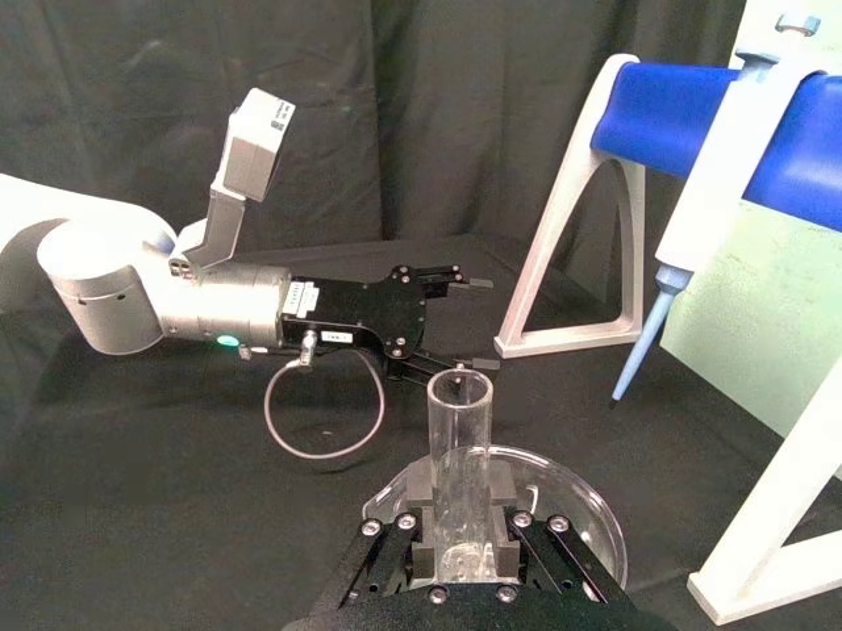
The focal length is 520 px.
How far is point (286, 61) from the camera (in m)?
0.641
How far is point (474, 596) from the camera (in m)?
0.096
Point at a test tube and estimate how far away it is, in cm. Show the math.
Location: (461, 393)
Edge pixels: (432, 475), (487, 475)
Size in pixels = 487 − 432 = 55 px
Real size ≈ 1.5 cm
Distance from the camera = focal length × real size / size in pixels = 520 × 1.5 / 55 = 14.2 cm
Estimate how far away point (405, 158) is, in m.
0.753
